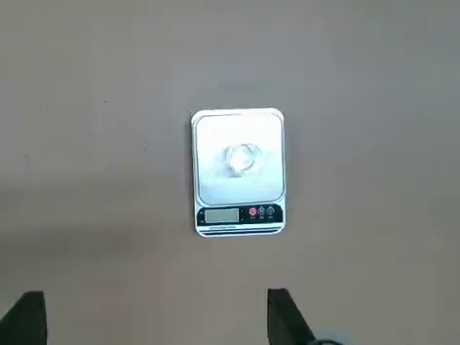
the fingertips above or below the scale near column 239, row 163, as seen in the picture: Below.
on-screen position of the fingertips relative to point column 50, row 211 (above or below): Below.
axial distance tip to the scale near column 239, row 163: 438 millimeters.
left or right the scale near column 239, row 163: Right.
